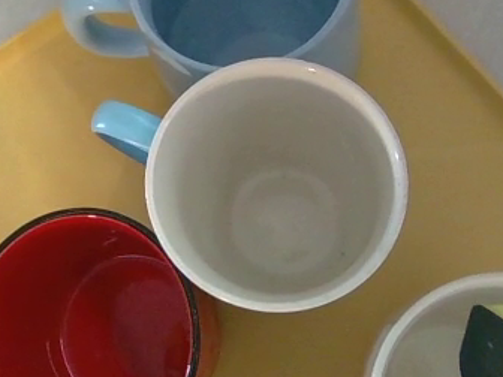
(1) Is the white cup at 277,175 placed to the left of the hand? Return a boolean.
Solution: False
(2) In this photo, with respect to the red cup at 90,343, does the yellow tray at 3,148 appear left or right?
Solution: left
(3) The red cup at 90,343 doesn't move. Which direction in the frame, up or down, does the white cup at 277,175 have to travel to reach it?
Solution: down
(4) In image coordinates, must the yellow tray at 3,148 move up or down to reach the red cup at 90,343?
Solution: down
